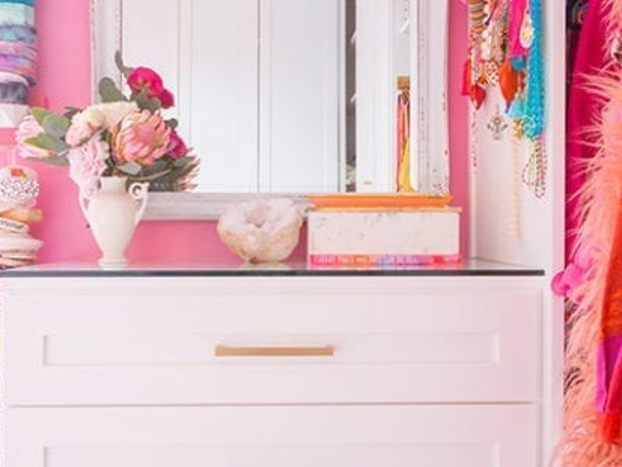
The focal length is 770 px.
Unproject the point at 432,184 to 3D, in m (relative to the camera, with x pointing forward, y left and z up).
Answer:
(1.79, -0.28, 0.11)

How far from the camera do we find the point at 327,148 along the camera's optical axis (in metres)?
1.77

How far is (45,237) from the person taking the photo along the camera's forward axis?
176 centimetres

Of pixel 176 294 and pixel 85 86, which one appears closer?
pixel 176 294

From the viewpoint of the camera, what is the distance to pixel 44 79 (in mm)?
1749

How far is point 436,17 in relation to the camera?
1.79m

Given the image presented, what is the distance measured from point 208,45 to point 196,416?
2.85ft

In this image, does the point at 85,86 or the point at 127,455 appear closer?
the point at 127,455

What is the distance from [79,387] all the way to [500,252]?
863 millimetres

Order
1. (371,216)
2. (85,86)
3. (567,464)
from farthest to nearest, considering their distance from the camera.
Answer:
1. (85,86)
2. (371,216)
3. (567,464)

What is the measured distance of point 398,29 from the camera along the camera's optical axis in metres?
1.80

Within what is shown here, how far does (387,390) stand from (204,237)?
67 centimetres

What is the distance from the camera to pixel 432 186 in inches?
70.4

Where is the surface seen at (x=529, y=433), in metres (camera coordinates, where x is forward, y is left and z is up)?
(1.31, -0.37, -0.34)

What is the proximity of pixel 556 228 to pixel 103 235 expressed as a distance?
843 mm

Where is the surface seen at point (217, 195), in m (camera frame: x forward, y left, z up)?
(1.74, 0.21, 0.09)

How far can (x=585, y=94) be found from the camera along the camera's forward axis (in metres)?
1.32

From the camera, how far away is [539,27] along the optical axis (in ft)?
4.32

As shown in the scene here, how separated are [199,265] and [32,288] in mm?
315

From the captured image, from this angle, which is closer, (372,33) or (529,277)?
(529,277)

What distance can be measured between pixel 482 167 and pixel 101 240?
2.71 ft

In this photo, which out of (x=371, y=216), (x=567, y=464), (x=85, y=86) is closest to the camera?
(x=567, y=464)

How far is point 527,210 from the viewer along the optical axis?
143 centimetres
